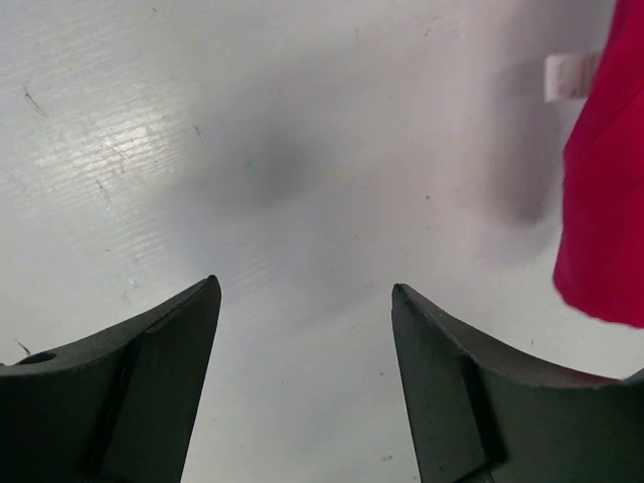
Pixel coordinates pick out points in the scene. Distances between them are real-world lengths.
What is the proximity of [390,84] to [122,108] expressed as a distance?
0.166 metres

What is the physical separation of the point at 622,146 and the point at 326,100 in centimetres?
16.0

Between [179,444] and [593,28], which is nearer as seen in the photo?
[179,444]

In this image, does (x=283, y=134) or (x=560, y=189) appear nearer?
(x=283, y=134)

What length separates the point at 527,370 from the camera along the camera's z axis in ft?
0.234

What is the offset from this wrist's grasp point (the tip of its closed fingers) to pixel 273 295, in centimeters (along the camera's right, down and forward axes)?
(-2.7, 1.8, 12.2)

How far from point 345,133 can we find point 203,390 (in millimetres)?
201

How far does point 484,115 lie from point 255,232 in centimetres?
18.7

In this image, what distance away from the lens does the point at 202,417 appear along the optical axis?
10.94 inches

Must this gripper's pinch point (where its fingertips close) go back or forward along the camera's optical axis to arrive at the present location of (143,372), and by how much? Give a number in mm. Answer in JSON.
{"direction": "back", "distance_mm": 62}

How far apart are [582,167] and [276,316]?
20.2 centimetres

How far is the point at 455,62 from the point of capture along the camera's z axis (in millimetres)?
270

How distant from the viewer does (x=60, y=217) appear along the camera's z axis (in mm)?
223

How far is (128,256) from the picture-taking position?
0.782 feet

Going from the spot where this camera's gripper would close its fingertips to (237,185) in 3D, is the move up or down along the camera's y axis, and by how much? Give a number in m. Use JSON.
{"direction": "up", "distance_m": 0.054}

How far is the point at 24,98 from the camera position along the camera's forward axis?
205 millimetres

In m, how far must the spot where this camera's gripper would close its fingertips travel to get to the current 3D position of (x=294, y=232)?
0.119

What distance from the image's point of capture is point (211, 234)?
0.250 metres

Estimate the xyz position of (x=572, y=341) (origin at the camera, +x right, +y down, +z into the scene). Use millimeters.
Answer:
(238, 92, 369)

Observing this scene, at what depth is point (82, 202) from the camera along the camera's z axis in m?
0.224

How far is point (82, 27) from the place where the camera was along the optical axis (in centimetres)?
20.5

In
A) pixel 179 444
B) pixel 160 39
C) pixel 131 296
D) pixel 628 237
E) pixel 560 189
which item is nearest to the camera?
pixel 179 444

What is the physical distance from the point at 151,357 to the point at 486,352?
0.247 feet

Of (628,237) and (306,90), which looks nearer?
(628,237)

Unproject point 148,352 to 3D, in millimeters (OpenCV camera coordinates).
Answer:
(-39, 25, 90)

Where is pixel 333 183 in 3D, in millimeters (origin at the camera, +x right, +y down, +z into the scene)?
(9, -41, 265)

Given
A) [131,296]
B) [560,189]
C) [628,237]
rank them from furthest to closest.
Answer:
[560,189] → [131,296] → [628,237]
